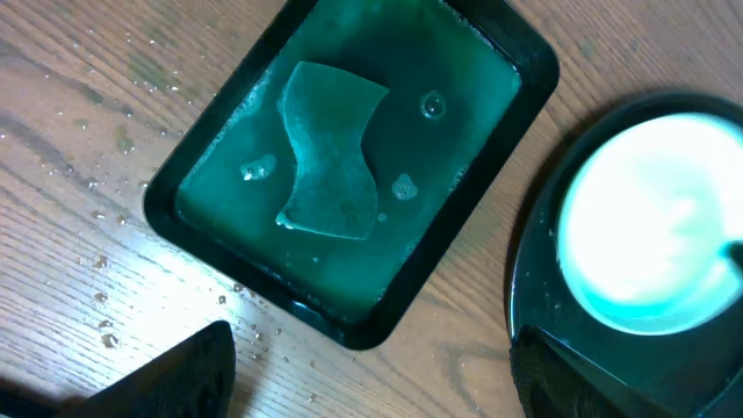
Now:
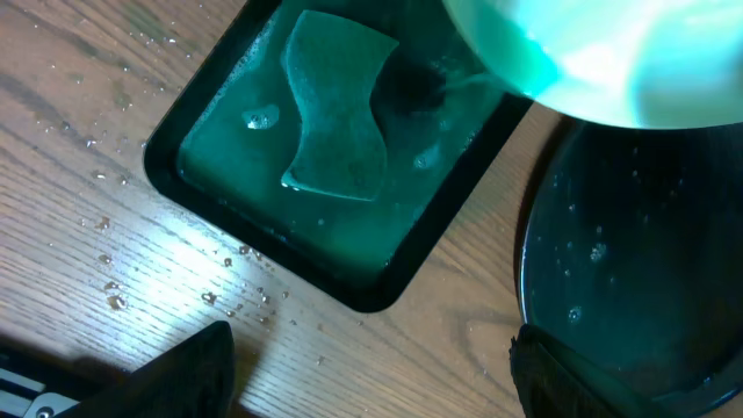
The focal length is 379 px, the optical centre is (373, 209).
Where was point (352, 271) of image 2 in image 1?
[344, 307]
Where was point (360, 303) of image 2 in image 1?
[352, 339]
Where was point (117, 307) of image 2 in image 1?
[111, 345]
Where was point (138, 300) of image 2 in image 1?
[132, 338]
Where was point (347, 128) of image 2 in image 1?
[340, 170]
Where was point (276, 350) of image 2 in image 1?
[268, 387]
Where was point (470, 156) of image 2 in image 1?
[459, 194]
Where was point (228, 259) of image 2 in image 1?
[222, 296]
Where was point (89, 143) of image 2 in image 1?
[91, 184]
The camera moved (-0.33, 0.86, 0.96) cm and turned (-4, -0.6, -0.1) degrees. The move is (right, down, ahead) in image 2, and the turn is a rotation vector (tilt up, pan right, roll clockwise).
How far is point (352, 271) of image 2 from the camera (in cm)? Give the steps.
Same point in image 1: (344, 307)
Lens distortion: small
With the camera's turn undone = (344, 307) rotated by (4, 0.6, 0.1) degrees = (348, 279)
Parallax in y = 279 − 271 = 8 px, too small to triangulate
Estimated depth ≈ 29.6 cm
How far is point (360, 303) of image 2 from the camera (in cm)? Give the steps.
Same point in image 1: (352, 339)
Lens distortion: small
With the camera's turn undone = (352, 339) rotated by (4, 0.6, 0.1) degrees = (356, 310)
Parallax in y = 310 − 303 = 7 px, too small to triangulate
Estimated depth ≈ 29.0 cm
